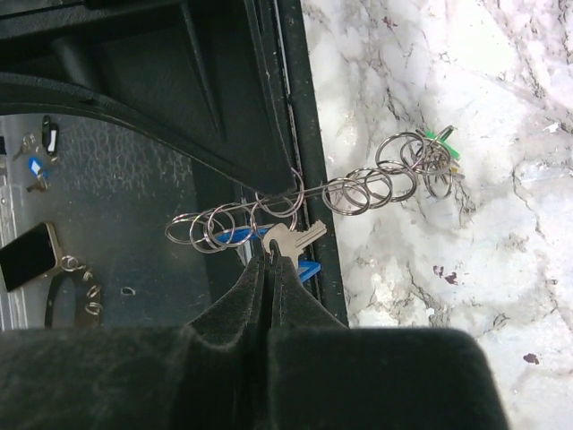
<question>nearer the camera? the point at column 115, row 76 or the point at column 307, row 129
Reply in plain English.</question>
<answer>The point at column 115, row 76, by the look of it.</answer>
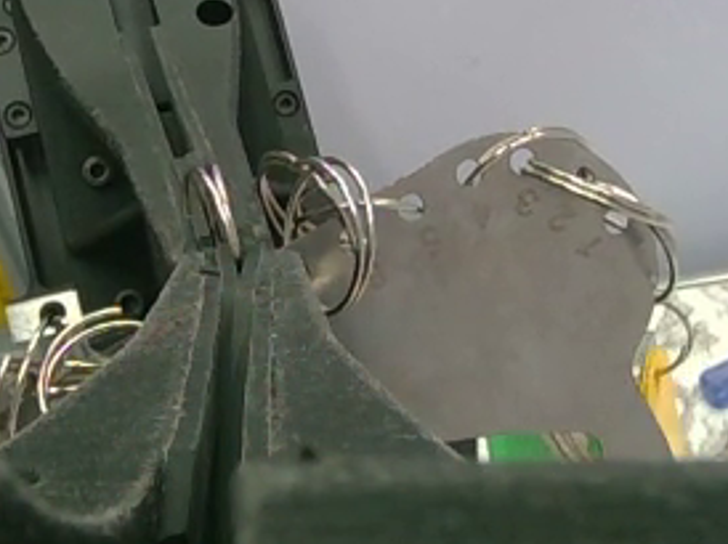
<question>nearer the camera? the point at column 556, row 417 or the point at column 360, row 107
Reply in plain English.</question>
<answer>The point at column 556, row 417, by the look of it.</answer>
